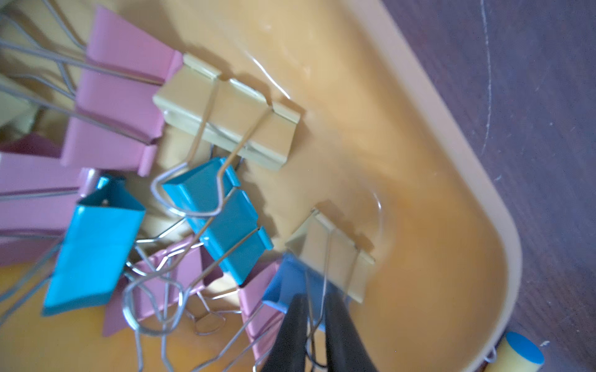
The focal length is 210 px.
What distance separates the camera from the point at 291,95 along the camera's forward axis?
10.6 centimetres

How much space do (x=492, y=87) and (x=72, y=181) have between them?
226 mm

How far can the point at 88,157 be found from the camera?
0.082 m

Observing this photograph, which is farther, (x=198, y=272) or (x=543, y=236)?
(x=543, y=236)

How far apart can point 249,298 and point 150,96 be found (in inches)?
4.15

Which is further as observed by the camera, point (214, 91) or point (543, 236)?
point (543, 236)

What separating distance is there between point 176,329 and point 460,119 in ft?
0.677

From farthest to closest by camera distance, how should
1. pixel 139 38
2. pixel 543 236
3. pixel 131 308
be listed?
pixel 543 236 → pixel 131 308 → pixel 139 38

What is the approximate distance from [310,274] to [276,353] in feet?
0.183

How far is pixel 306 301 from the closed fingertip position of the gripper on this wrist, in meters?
0.010

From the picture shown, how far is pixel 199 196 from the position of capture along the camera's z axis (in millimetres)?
92

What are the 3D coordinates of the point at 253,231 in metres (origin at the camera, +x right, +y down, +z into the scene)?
(-0.028, 0.022, 0.113)

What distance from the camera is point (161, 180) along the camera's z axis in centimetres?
10.3

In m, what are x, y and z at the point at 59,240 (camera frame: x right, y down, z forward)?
(-0.106, 0.021, 0.089)

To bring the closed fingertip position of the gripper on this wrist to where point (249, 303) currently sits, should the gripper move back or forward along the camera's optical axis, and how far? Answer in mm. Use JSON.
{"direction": "forward", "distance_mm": 24}

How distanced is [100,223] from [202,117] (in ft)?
0.190

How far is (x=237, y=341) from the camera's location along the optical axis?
0.130 meters

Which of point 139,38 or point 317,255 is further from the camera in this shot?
point 317,255

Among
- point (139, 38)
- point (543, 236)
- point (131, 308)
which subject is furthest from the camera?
point (543, 236)

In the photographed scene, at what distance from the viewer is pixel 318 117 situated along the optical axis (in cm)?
11.0

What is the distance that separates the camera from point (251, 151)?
0.096m

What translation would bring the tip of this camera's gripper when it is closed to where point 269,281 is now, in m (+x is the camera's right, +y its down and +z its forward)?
(-0.022, 0.001, 0.029)

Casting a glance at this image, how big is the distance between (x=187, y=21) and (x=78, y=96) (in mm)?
50

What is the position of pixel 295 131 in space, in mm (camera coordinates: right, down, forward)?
(-5, -28, 111)

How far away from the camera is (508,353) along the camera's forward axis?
188mm

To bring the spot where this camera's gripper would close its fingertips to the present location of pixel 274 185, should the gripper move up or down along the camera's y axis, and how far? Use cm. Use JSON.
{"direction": "up", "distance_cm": 5.2}

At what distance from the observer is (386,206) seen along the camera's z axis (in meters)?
0.129
